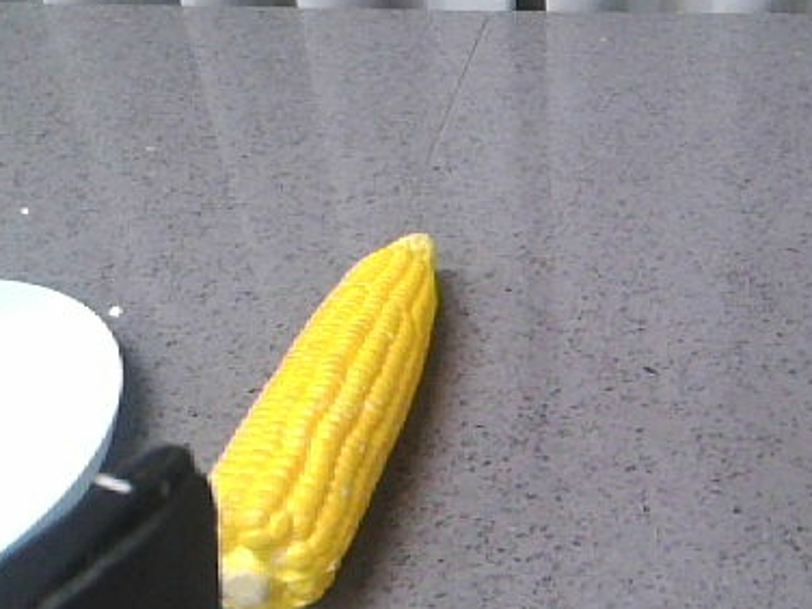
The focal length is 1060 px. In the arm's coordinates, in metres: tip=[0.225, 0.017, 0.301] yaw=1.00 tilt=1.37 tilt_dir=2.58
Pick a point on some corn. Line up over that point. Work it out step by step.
Corn: at (294, 476)
Where the gripper would land: below the picture
Error right in the picture ~ -0.087 m
Error up in the picture ~ 0.147 m
Picture right, in the arm's axes = (cos(yaw), sin(yaw)) = (cos(1.00), sin(1.00)) = (0.540, 0.841)
Picture up, in the arm's axes = (-sin(yaw), cos(yaw)) = (-0.841, 0.540)
Move = error right * picture right + error up * picture up = -0.087 * (0.540, 0.841) + 0.147 * (-0.841, 0.540) = (-0.171, 0.006) m
Target = tip + move = (0.225, 0.017) + (-0.171, 0.006) = (0.054, 0.023) m
Length of the move = sqrt((-0.171)**2 + 0.006**2) = 0.171 m
Already lined up (within 0.02 m)? 0.171 >= 0.02, so no
